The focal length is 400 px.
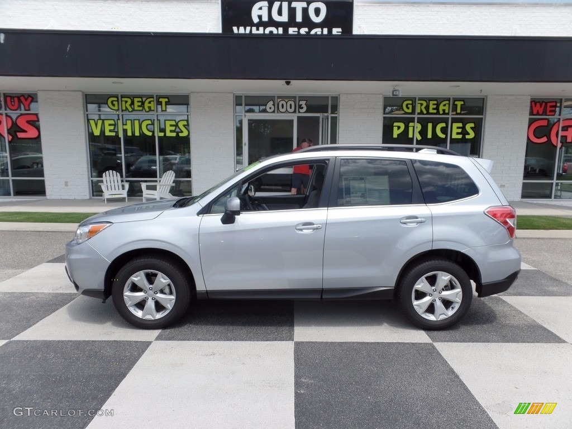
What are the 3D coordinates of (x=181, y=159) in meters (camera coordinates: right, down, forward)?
(-3.51, -1.84, 13.38)

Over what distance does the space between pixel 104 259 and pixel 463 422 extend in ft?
11.0

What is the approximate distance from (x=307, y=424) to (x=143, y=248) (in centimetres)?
228

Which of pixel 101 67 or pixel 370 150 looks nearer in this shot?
pixel 370 150

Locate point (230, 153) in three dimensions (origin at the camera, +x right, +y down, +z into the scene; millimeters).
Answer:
(-1805, -1989, 13094)

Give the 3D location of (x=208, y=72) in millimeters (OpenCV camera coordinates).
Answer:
(-1957, -3571, 10023)

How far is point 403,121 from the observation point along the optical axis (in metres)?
13.3

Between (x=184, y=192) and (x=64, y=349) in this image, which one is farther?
(x=184, y=192)

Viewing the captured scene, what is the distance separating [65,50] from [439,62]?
30.3 ft

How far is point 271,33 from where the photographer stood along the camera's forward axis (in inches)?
446

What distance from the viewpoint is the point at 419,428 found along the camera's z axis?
2648 mm

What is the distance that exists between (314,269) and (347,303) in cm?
118

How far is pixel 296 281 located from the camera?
3.98 metres

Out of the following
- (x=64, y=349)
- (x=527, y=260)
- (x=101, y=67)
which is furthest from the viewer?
(x=101, y=67)

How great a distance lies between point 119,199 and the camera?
44.1 ft

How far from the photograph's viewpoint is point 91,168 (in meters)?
13.4

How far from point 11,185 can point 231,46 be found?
9.41 m

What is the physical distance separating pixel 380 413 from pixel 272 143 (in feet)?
36.6

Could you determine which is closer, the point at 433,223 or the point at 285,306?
the point at 433,223

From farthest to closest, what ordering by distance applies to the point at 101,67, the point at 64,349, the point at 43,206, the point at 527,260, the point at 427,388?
the point at 43,206, the point at 101,67, the point at 527,260, the point at 64,349, the point at 427,388

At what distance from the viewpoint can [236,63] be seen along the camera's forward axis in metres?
10.0

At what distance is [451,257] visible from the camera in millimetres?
4109

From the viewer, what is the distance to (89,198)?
13508 mm
